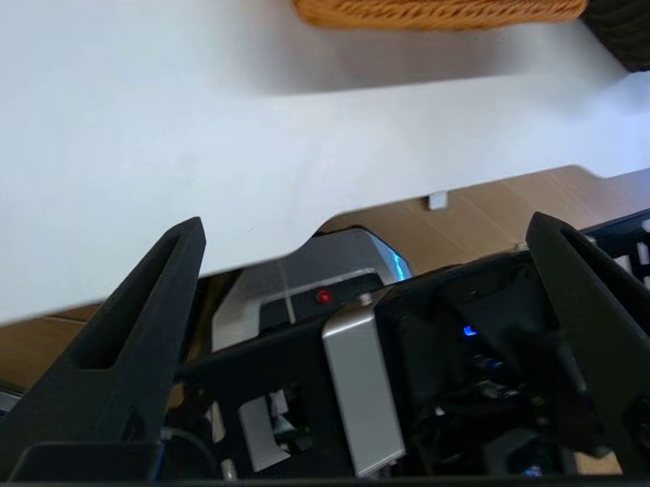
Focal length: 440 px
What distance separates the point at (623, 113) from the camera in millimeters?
545 millimetres

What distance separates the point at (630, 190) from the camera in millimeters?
1128 millimetres

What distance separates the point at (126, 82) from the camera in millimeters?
327 millimetres

